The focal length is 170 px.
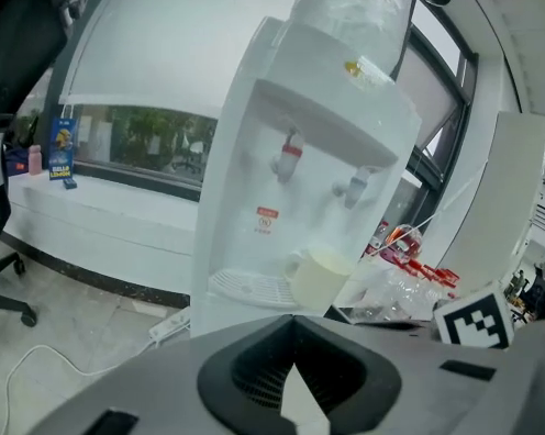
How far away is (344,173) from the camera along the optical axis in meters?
0.259

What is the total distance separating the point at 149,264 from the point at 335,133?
2.255 ft

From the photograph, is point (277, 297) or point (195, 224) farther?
point (195, 224)

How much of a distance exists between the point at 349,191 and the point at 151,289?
76.7 centimetres

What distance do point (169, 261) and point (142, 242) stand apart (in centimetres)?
11.7

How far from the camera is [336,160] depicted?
9.88 inches

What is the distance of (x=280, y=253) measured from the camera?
292 mm

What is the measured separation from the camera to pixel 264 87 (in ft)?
0.590

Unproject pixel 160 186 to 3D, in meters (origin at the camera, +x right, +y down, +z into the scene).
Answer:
(-0.523, -0.153, 0.720)

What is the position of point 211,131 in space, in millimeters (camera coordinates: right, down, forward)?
(-299, -419, 760)

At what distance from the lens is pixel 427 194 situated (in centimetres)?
103.0

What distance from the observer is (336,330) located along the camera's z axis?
2.97 inches

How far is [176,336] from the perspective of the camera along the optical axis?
0.490 meters

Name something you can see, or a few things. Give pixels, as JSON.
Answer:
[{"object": "white water dispenser", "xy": [268, 207]}]

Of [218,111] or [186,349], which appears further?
[218,111]

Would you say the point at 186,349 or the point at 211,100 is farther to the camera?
the point at 211,100

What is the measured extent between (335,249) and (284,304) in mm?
139

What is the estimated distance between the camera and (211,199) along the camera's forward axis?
21.4cm
